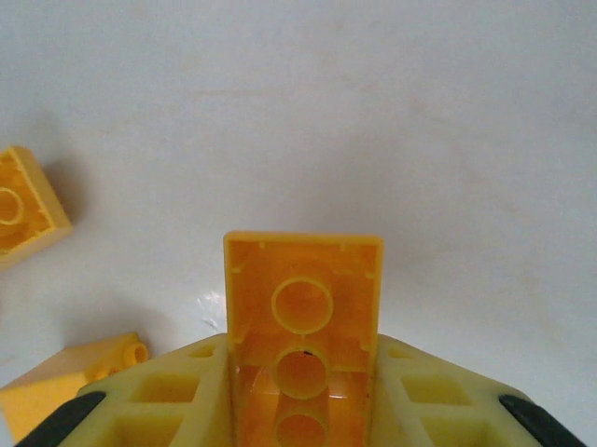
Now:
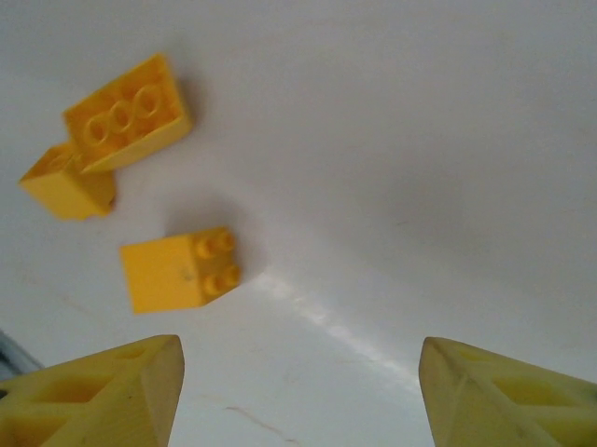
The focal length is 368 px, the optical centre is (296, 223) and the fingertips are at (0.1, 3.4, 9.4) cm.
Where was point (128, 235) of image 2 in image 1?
[16, 351]
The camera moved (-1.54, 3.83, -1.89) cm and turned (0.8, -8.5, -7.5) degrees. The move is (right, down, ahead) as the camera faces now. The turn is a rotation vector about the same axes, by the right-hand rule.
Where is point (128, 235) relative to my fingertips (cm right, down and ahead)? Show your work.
Same point in image 1: (16, 351)
Lens distortion: small
With the camera's turn undone = (16, 351) rotated by (-0.8, 8.5, 7.5) degrees = (80, 313)
Disparity in y = 313 − 235 = 78 px
Pixels from centre = 313 − 223 = 90 px
Depth = (focal length × move down − pixels from centre × move ahead) ÷ disparity = (368 × 3.83 − 90 × (-1.89)) ÷ 78 = (1409.44 − (-170.1)) ÷ 78 = 1579.54 ÷ 78 = 20.3 cm
Right of the camera = (x − centre x) × depth ÷ focal length = (128 − 296) × 20.3 ÷ 368 = -9.3 cm
Down from the camera = (y − centre y) × depth ÷ focal length = (235 − 223) × 20.3 ÷ 368 = 0.7 cm
From the fingertips = (right, down, depth) − fingertips = (-9.3, 0.7, 20.3) − (0.1, 3.4, 9.4) = (-9.4, -2.7, 10.9) cm
Between the fingers? no
